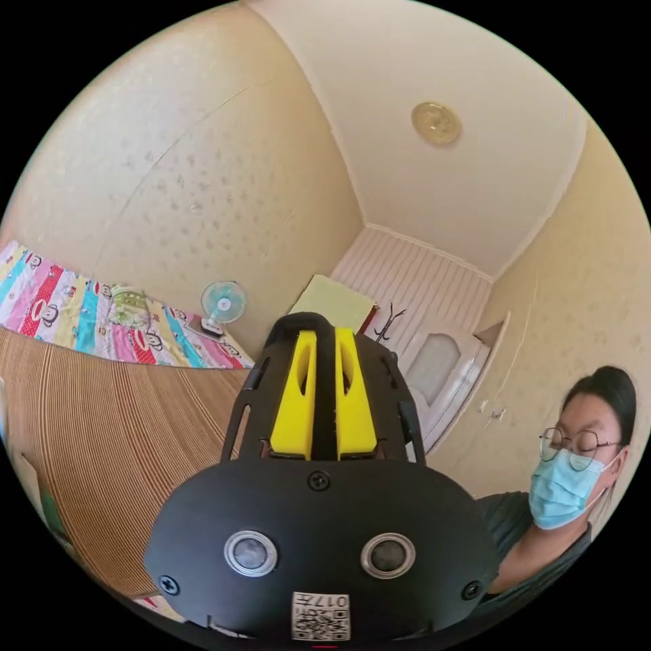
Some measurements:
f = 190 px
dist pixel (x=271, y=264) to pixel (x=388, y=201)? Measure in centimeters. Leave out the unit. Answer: 181.6
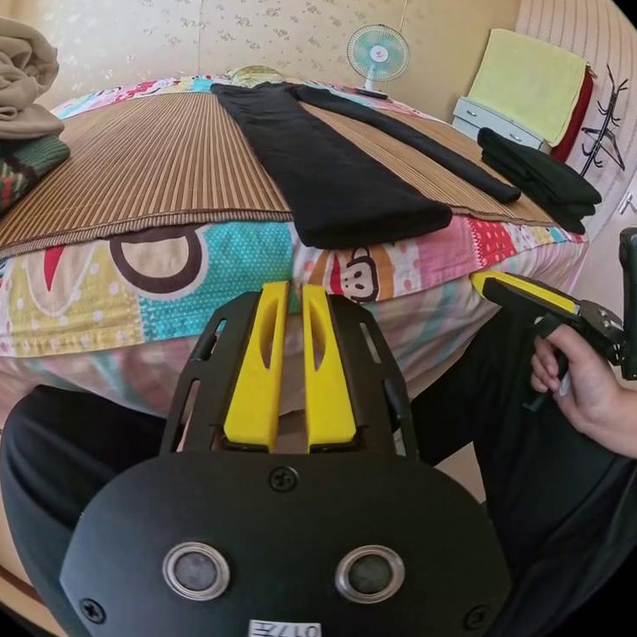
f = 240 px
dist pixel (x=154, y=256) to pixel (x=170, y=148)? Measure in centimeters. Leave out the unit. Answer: 23.1
